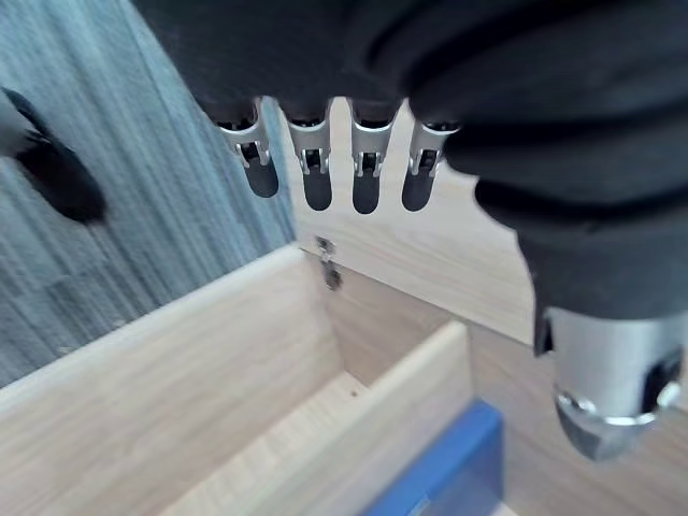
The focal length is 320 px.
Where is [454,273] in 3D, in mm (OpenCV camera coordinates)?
(104, 8, 340)

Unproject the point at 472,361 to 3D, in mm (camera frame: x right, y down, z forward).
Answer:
(134, 109, 370)

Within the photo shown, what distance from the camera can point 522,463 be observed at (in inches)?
15.35

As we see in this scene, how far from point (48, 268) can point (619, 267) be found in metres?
0.656

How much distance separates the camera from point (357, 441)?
0.981ft

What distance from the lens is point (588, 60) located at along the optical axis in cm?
3.6

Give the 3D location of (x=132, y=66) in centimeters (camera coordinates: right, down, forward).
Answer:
(-32.8, -29.4, 48.3)

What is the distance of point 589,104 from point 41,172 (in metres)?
0.607

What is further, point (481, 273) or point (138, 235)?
point (138, 235)

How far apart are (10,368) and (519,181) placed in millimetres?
711

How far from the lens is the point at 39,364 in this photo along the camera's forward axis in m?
0.499

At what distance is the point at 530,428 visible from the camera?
349 mm

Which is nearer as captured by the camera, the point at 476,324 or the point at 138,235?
the point at 476,324

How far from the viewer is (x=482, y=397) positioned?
1.281 feet

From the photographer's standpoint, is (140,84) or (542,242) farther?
(140,84)

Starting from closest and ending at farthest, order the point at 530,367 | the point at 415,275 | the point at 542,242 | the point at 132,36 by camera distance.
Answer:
the point at 542,242
the point at 530,367
the point at 415,275
the point at 132,36

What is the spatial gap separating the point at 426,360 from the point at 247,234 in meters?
0.443

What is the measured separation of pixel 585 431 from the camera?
0.060 m

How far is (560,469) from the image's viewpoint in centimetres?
34.5

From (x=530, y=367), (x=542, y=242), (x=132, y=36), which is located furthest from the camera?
(x=132, y=36)

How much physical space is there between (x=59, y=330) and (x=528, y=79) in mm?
681

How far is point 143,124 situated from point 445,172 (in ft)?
1.560

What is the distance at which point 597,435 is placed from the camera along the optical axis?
2.33 inches
